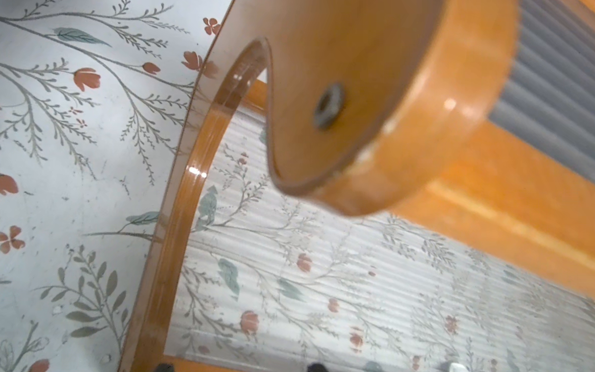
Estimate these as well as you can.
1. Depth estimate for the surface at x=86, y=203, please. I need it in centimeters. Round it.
16 centimeters
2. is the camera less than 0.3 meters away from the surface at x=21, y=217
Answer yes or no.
yes
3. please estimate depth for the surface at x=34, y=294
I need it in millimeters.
137 millimeters
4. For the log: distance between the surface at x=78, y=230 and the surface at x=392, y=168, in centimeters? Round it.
17 centimeters
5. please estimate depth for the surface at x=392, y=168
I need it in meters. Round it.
0.04 meters
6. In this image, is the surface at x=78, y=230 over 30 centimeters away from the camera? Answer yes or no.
no
